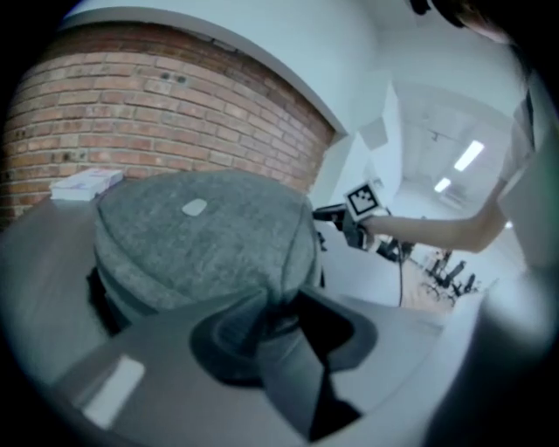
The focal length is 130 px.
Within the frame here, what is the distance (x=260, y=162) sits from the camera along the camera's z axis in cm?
69.4

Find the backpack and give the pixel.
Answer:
(204, 236)

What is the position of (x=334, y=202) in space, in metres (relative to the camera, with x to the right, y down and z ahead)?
(0.446, -0.175, 1.031)

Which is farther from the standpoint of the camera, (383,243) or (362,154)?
(383,243)

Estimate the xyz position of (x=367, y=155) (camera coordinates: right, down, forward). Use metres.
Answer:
(0.834, -0.655, 1.037)

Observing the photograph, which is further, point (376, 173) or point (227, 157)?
point (376, 173)

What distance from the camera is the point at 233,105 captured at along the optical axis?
457 millimetres

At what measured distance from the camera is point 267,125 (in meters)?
0.603

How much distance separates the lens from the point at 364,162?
3.475 ft

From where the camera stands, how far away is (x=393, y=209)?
377.7 centimetres

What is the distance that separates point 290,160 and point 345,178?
0.495m

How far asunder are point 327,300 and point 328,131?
3.848 ft

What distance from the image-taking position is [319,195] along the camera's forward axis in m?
1.041

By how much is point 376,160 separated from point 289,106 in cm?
131.0

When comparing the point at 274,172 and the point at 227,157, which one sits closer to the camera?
the point at 227,157

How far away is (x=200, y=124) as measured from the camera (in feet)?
1.399

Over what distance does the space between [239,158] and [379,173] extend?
1.937 metres

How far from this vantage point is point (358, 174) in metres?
1.077
